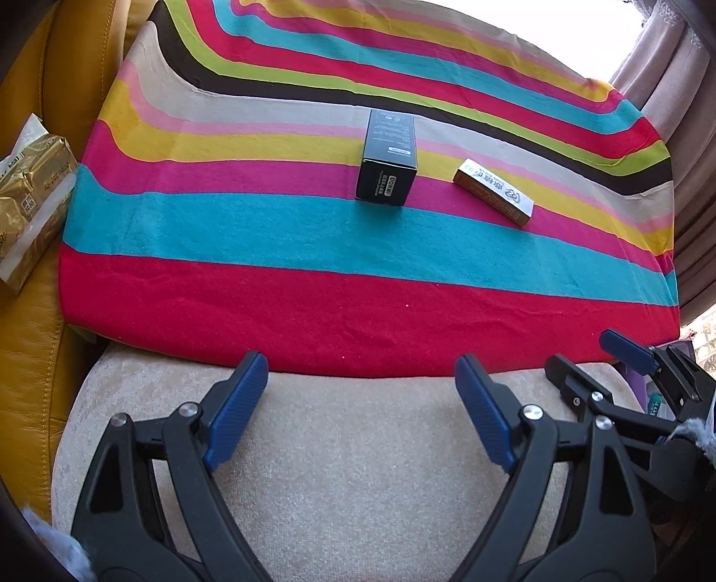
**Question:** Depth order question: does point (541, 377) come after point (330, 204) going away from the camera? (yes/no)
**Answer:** No.

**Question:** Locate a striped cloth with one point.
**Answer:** (313, 250)

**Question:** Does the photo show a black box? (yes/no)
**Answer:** Yes.

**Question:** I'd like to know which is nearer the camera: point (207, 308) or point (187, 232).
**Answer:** Point (207, 308).

